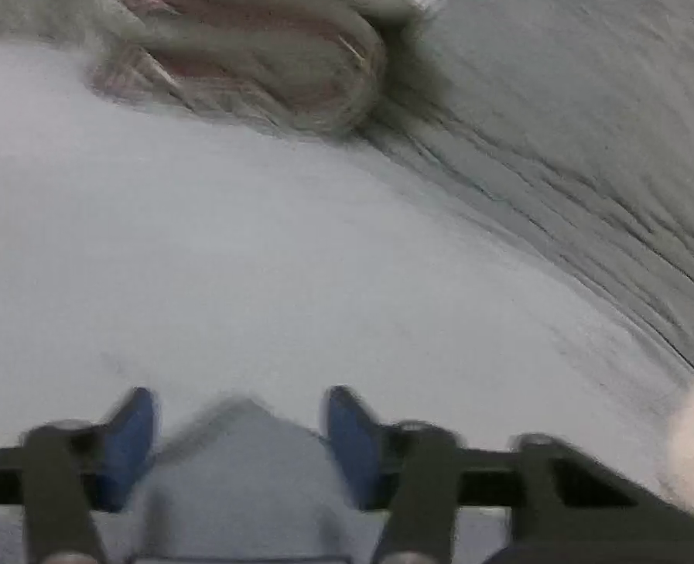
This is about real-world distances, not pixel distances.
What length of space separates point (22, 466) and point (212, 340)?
0.266 metres

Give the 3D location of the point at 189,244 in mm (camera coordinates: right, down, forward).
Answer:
(-124, -30, 441)

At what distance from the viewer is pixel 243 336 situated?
35.5cm

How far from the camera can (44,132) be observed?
0.563m

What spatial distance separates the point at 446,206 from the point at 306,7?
1.309 ft

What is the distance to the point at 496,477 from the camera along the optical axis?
3.65 inches

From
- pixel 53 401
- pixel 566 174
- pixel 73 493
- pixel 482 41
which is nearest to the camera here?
pixel 73 493

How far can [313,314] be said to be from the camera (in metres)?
0.410

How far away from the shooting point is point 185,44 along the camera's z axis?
2.635ft

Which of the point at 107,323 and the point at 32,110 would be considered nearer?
the point at 107,323

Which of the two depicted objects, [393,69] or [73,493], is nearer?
[73,493]

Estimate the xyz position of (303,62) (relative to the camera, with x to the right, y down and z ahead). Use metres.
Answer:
(-0.063, -0.358, 0.895)

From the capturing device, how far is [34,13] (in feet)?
5.253

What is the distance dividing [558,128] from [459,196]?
17.5 centimetres

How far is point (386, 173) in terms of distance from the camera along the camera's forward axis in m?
0.819

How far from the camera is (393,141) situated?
3.092 ft

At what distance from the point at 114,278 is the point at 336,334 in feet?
0.505

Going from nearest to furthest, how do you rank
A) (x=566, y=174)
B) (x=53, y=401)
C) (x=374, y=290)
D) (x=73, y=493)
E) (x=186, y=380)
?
(x=73, y=493), (x=53, y=401), (x=186, y=380), (x=374, y=290), (x=566, y=174)

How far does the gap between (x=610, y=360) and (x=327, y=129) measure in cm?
60.5

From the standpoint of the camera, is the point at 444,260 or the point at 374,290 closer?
the point at 374,290

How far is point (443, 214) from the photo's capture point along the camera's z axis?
0.722m

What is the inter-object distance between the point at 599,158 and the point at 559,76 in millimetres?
146

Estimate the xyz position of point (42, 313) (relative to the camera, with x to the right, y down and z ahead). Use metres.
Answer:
(-0.171, 0.020, 0.294)
